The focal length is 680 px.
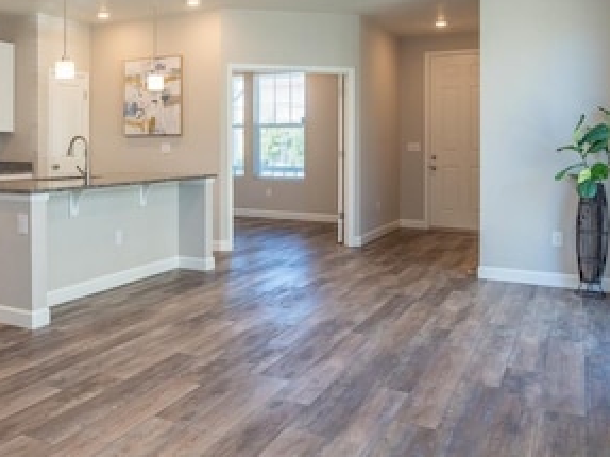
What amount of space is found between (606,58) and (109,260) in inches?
172

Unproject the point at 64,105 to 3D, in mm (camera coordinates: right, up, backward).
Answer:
(-2843, 1468, -7663)

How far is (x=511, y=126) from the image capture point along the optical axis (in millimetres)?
6379

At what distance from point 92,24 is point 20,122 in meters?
1.57

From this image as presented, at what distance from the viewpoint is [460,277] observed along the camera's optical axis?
6510 millimetres

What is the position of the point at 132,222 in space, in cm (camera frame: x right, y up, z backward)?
(-148, 5, -567)

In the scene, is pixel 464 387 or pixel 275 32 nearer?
pixel 464 387

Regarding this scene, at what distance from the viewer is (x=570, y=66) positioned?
6.18m

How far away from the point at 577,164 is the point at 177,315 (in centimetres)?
362

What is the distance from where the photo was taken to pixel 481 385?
3670 mm

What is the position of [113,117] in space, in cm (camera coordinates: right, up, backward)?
(-235, 136, -807)

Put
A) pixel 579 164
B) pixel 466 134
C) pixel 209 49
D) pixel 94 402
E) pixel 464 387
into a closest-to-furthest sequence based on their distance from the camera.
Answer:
pixel 94 402
pixel 464 387
pixel 579 164
pixel 209 49
pixel 466 134

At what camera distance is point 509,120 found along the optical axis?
637 cm

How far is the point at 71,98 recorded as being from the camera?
7.78 meters

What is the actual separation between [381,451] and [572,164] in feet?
13.6

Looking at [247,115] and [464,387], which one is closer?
[464,387]

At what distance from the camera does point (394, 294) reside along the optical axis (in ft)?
18.6

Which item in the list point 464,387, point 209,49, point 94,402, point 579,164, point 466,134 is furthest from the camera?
point 466,134

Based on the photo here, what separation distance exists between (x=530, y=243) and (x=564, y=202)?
43 cm

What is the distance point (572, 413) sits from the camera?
11.1 ft

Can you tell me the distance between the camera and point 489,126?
6433 mm

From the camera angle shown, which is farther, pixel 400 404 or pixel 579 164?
pixel 579 164

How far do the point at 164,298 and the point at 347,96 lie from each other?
399 centimetres
